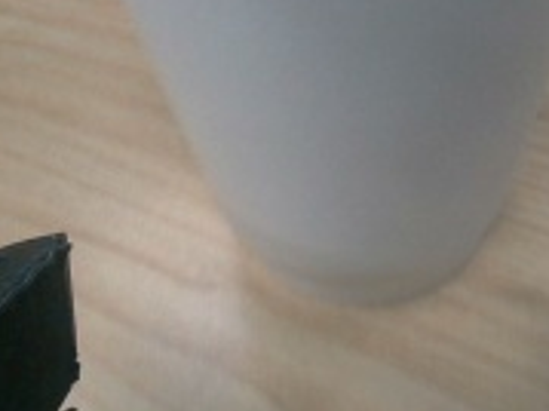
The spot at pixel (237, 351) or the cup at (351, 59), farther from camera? The spot at pixel (237, 351)
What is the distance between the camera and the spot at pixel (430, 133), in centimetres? 10.0 centimetres
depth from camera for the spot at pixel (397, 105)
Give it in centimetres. 9.3 centimetres
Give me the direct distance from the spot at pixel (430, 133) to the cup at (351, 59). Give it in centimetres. 2.1 centimetres
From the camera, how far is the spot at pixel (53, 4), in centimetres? 24.7 centimetres
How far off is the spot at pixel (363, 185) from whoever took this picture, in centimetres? 10.8 centimetres
